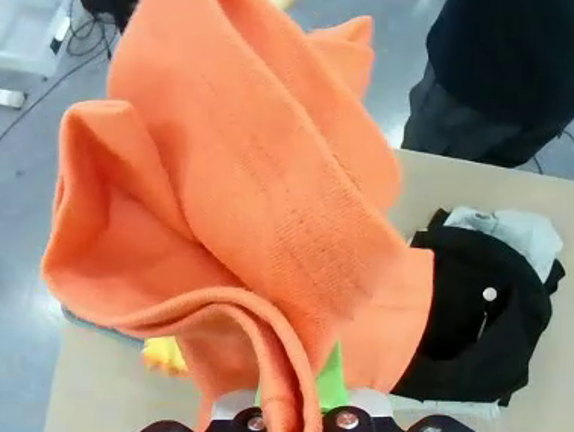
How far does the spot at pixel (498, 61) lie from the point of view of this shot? That's 79 centimetres.
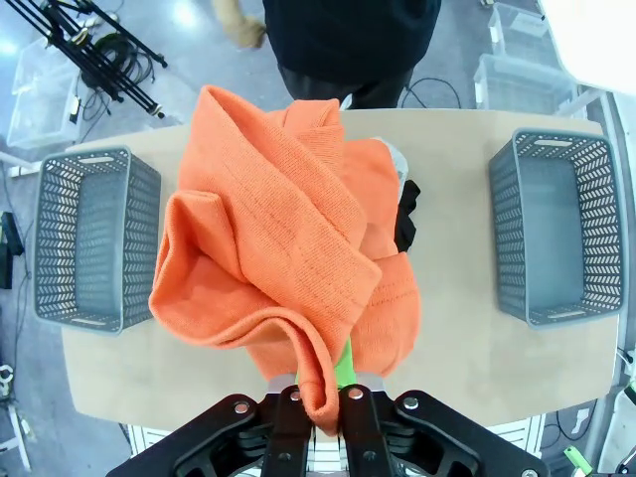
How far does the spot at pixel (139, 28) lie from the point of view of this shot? That's 161 centimetres.
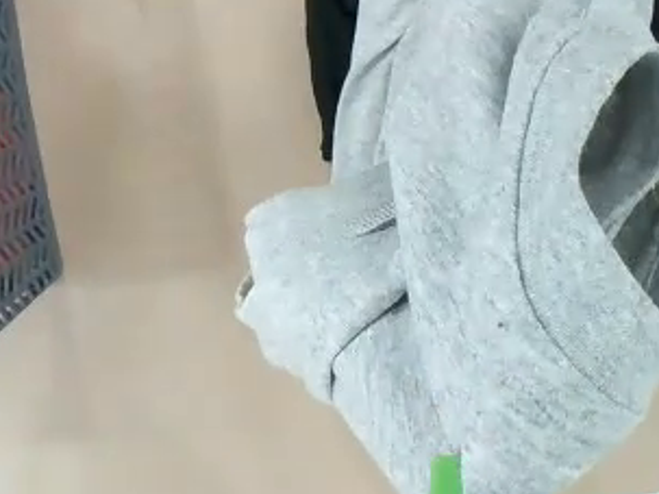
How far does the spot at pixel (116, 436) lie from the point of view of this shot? That's 61 centimetres.
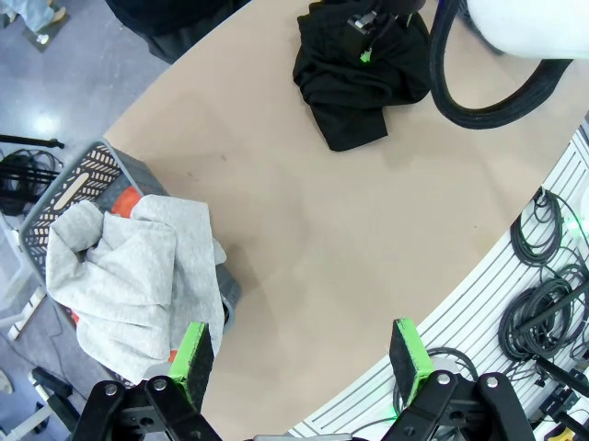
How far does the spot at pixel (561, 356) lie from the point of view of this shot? That's 63 centimetres.
